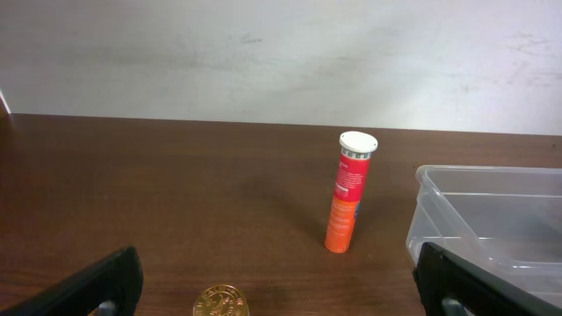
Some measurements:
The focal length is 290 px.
<question>What's the sideways correction so the jaws line up with the small gold-capped jar seen at [221, 302]?</question>
<answer>43 mm left.</answer>
<question>Going 100 mm along the direction the fingers point: short of the small gold-capped jar seen at [221, 302] still? Reply YES or NO.</question>
<answer>NO.</answer>
<question>Based on the wrist camera, what up or down move of the end effector aligns it with the small gold-capped jar seen at [221, 302]?</question>
<answer>113 mm down.</answer>
